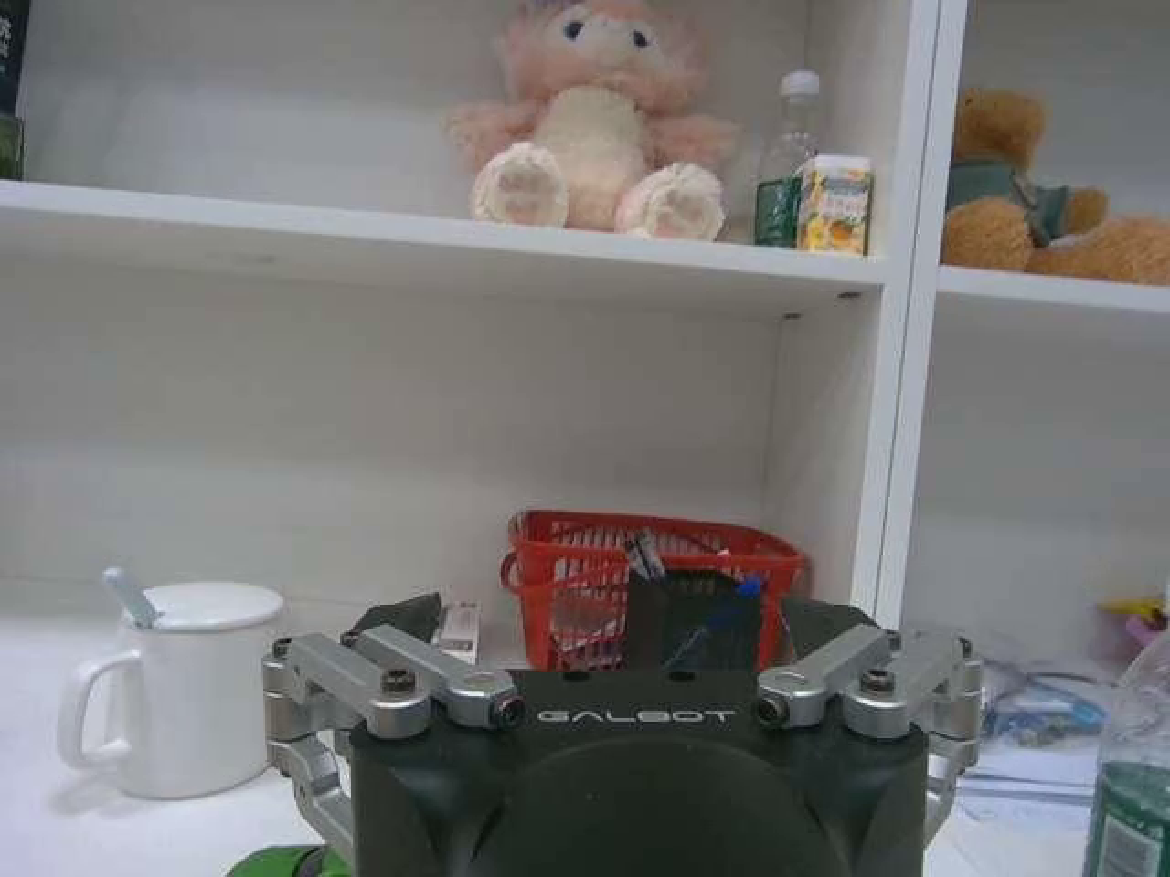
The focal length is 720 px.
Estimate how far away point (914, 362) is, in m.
0.499
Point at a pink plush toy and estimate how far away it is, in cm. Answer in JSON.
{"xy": [591, 147], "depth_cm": 57.5}
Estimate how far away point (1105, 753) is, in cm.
31.1
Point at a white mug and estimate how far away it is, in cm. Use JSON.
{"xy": [185, 735], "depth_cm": 37.1}
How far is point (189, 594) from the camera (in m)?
0.418
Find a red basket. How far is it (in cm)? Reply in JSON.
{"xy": [567, 567], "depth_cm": 56.2}
